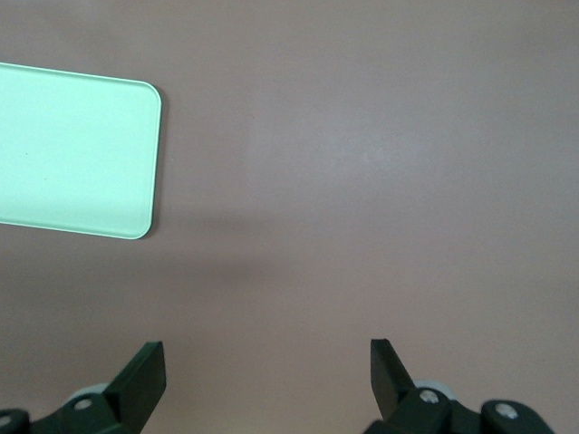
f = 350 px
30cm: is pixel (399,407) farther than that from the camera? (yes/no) No.
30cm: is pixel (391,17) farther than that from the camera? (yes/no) Yes.
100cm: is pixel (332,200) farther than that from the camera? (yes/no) No.
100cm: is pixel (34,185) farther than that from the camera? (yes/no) No.
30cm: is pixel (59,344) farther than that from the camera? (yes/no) Yes.
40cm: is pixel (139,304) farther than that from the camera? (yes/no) Yes.
